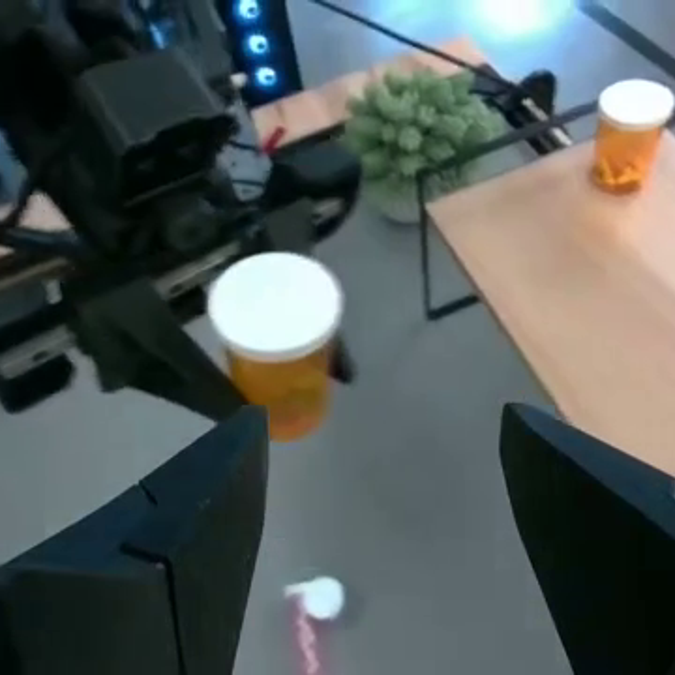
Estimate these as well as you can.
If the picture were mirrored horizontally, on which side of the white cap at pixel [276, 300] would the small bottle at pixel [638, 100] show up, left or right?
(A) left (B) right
A
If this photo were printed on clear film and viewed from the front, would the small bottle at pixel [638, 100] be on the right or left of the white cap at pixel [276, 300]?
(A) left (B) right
B
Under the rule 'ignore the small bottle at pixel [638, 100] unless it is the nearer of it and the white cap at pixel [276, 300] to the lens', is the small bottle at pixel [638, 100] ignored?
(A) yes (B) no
A
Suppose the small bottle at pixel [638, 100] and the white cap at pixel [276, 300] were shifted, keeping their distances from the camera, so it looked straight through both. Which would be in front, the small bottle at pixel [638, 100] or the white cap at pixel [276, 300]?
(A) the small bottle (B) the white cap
B
